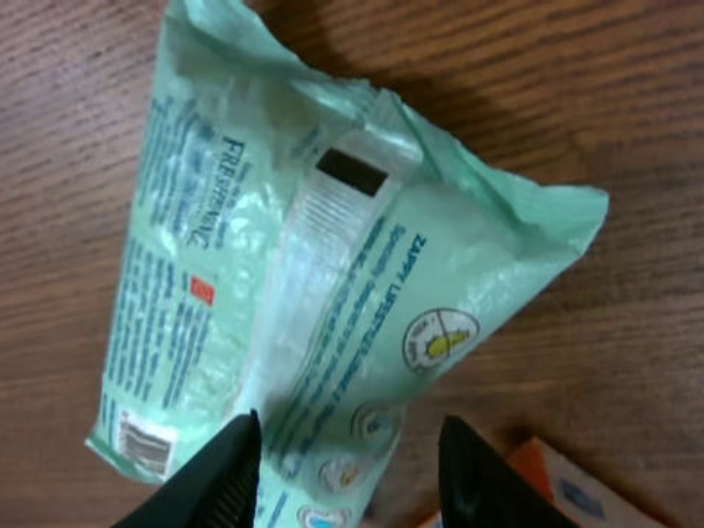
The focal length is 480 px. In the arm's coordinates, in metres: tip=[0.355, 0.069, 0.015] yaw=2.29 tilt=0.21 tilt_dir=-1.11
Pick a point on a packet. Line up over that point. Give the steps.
Packet: at (339, 250)
Going straight down, the gripper lands at: (347, 437)
Gap right in the picture ≈ -0.001 m
Gap up in the picture ≈ 0.042 m
Picture right, in the arm's axes = (cos(yaw), sin(yaw)) = (cos(2.29), sin(2.29)) = (-0.659, 0.752)
Picture up, in the arm's axes = (-sin(yaw), cos(yaw)) = (-0.752, -0.659)
Move = gap right · picture right + gap up · picture up = -0.001 · (-0.659, 0.752) + 0.042 · (-0.752, -0.659) = (-0.031, -0.028) m
New position = tip + move = (0.355, 0.069) + (-0.031, -0.028) = (0.324, 0.041) m
Distance to move = √((-0.031)² + (-0.028)²) = 0.042 m
Lined up before moving (within 0.02 m)? 0.042 ≥ 0.02, so no
